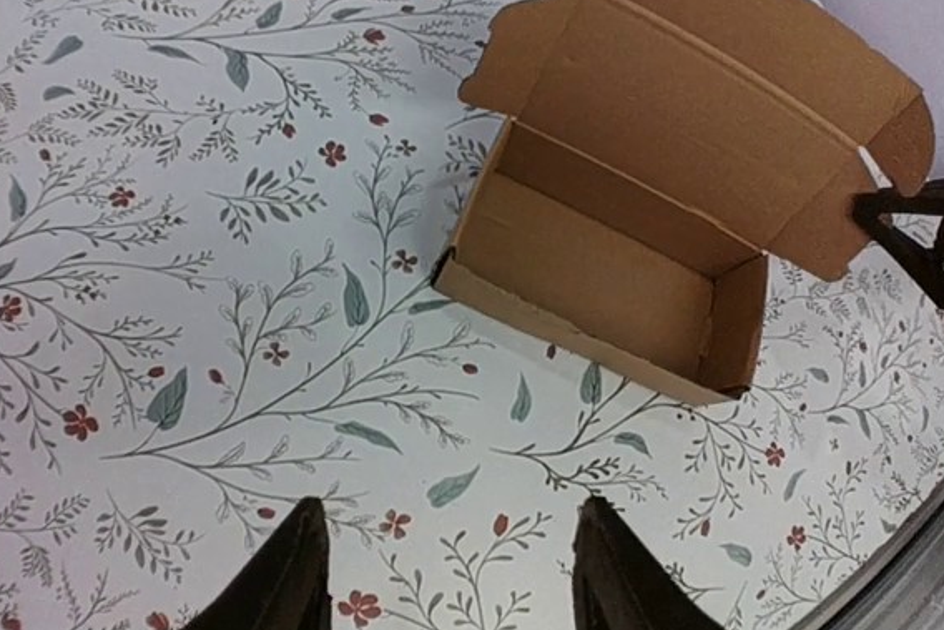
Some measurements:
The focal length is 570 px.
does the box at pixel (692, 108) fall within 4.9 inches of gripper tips nope
